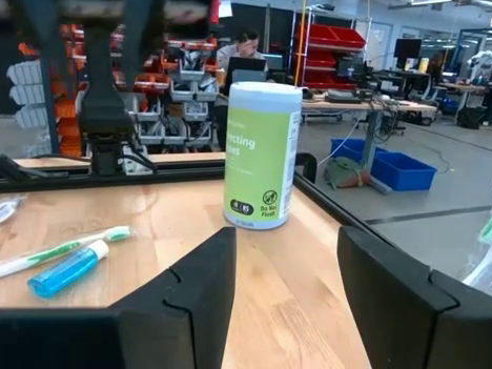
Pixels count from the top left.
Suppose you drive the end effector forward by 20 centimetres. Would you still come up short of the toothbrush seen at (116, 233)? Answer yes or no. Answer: yes
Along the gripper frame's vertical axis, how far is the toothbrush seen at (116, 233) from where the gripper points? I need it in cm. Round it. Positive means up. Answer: -18
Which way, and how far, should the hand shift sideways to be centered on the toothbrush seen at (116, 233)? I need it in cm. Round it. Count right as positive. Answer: -20
